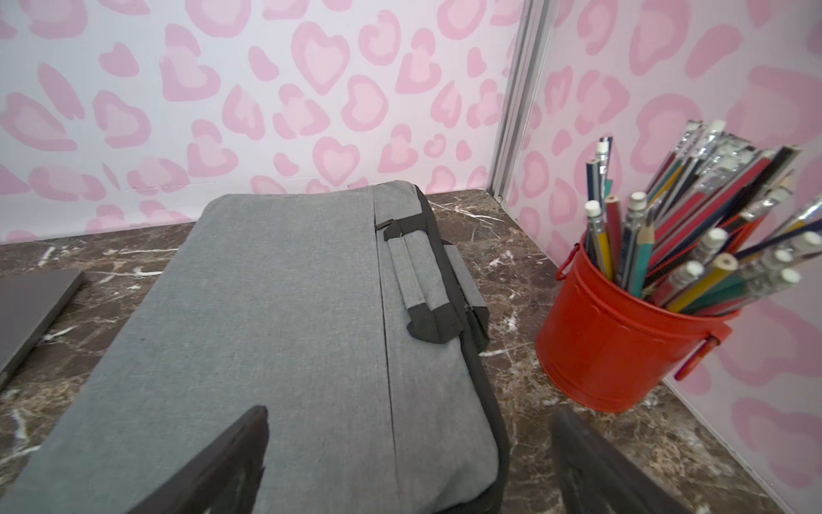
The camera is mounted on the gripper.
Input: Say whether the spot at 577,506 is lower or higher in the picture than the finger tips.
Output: lower
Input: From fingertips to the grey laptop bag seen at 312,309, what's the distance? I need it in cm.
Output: about 19.4 centimetres
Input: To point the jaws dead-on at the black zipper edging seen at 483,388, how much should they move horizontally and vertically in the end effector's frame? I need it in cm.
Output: right: 5.6 centimetres, then down: 8.8 centimetres
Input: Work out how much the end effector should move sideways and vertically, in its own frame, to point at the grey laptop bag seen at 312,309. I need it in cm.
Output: left: 9.0 centimetres, then down: 7.1 centimetres
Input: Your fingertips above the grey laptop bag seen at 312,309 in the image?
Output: no
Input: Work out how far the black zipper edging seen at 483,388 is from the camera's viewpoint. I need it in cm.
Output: about 21.4 centimetres
